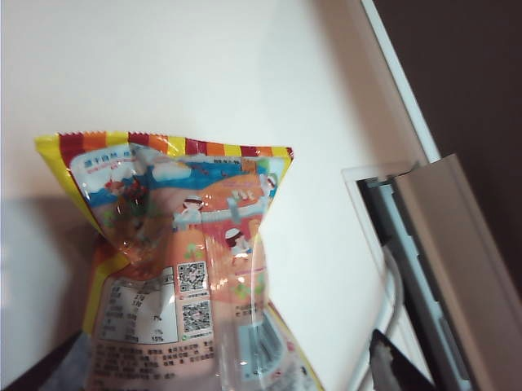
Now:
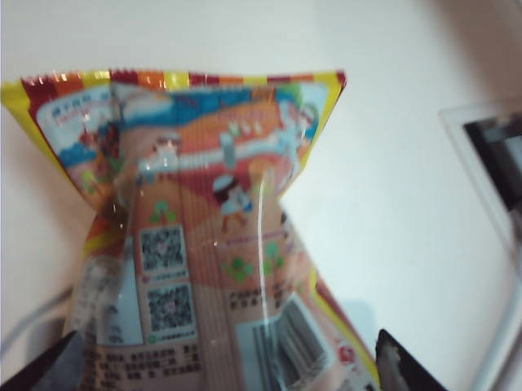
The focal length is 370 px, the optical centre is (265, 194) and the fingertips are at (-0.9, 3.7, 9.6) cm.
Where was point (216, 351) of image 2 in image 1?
[225, 345]
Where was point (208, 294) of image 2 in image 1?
[221, 307]
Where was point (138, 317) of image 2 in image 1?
[175, 323]
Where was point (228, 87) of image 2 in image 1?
[224, 159]
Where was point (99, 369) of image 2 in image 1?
[139, 360]
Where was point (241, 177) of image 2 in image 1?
[244, 230]
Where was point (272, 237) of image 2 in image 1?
[261, 270]
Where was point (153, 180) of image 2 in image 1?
[185, 229]
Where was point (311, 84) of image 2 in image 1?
[274, 158]
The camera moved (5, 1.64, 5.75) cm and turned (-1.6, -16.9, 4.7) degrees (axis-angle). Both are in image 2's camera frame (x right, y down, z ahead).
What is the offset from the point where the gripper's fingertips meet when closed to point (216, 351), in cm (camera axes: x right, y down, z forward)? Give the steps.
In image 1: (225, 345)
Lens distortion: small
With the camera's turn undone = (225, 345) rotated by (1.6, 16.9, -4.7) degrees = (347, 334)
Disparity in x = 347 - 216 = 131 px
Pixels from centre = 347 - 265 = 82 px
Depth = (focal length × move right - pixels from centre × move ahead) / disparity = (370 × 5 - 82 × 5.75) / 131 = (1850 - 471.5) / 131 = 1378.5 / 131 = 10.5 cm
Right of the camera = (x - centre x) × depth / focal length = (216 - 265) × 10.5 / 370 = -1.4 cm
Down from the camera = (y - centre y) × depth / focal length = (351 - 194) × 10.5 / 370 = 4.5 cm
Offset = (right, down, depth) - fingertips = (-1.4, 4.5, 10.5) - (-0.9, 3.7, 9.6) = (-0.5, 0.8, 0.9) cm
Is that point where the fingertips would close? maybe
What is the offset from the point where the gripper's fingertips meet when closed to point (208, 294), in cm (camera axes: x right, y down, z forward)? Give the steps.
In image 1: (221, 307)
Lens distortion: small
With the camera's turn undone = (221, 307) rotated by (1.6, 16.9, -4.7) degrees = (340, 296)
Disparity in x = 340 - 208 = 132 px
Pixels from centre = 340 - 265 = 75 px
Depth = (focal length × move right - pixels from centre × move ahead) / disparity = (370 × 5 - 75 × 5.75) / 132 = (1850 - 431.25) / 132 = 1418.75 / 132 = 10.7 cm
Right of the camera = (x - centre x) × depth / focal length = (208 - 265) × 10.7 / 370 = -1.6 cm
Down from the camera = (y - centre y) × depth / focal length = (294 - 194) × 10.7 / 370 = 2.9 cm
Offset = (right, down, depth) - fingertips = (-1.6, 2.9, 10.7) - (-0.9, 3.7, 9.6) = (-0.7, -0.8, 1.1) cm
Is that point where the fingertips would close? maybe
